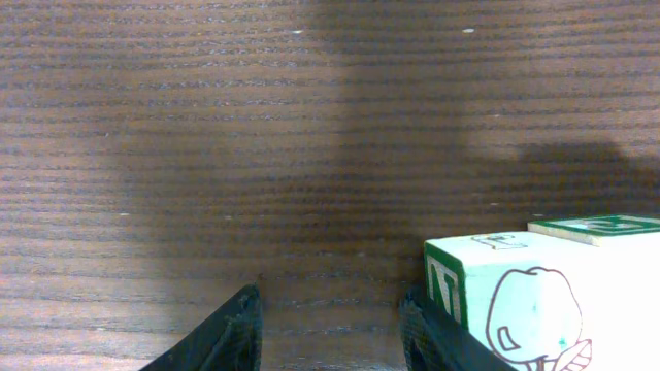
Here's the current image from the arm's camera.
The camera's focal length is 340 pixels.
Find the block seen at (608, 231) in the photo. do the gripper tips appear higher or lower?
Lower.

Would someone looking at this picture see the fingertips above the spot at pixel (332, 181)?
No.

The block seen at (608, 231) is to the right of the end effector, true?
Yes.

